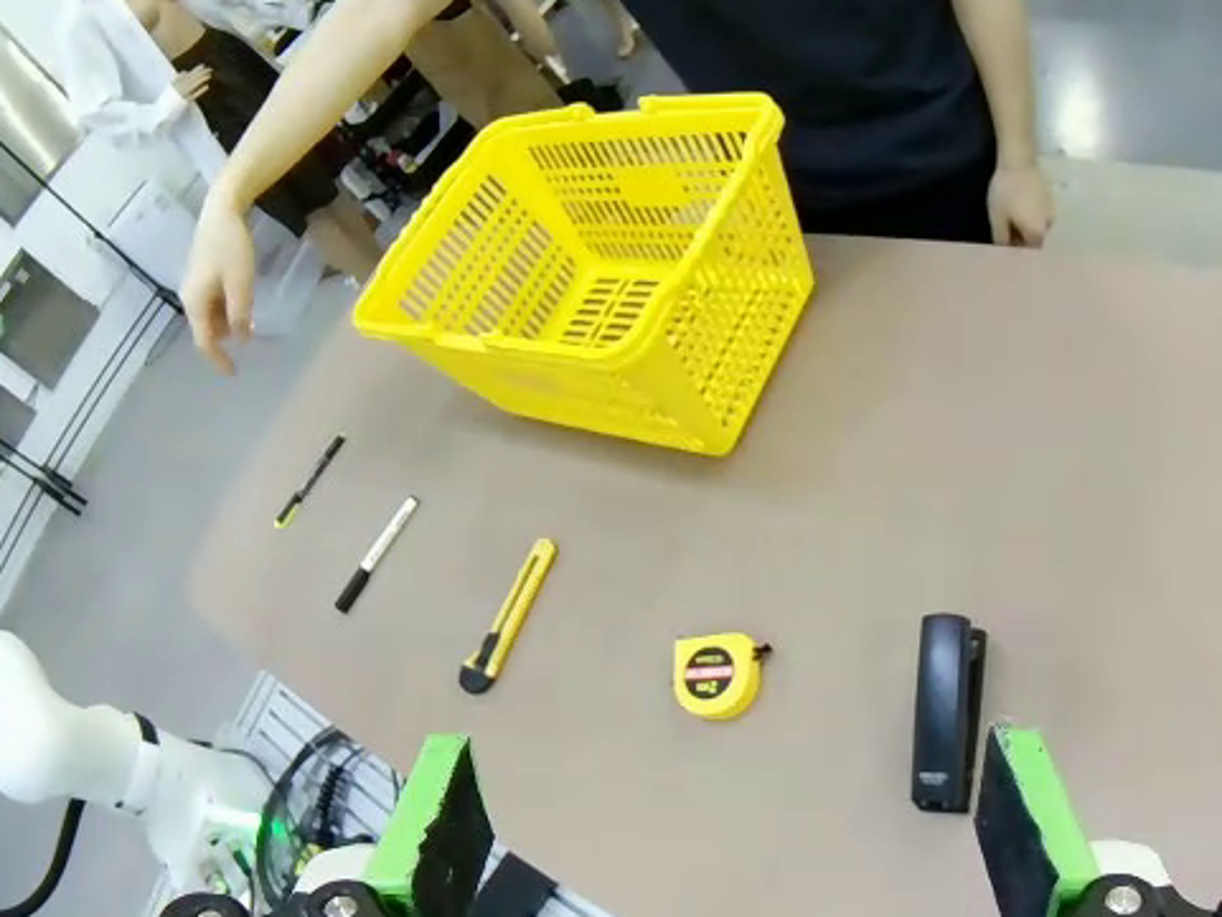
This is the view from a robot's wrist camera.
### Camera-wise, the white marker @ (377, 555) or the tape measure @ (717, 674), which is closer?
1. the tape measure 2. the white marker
1

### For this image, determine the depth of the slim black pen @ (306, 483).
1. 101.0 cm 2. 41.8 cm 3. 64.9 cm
1

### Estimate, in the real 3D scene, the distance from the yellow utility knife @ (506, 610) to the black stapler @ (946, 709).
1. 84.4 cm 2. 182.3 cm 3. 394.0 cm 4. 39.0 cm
4

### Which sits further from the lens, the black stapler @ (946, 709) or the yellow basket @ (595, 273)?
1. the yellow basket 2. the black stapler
1

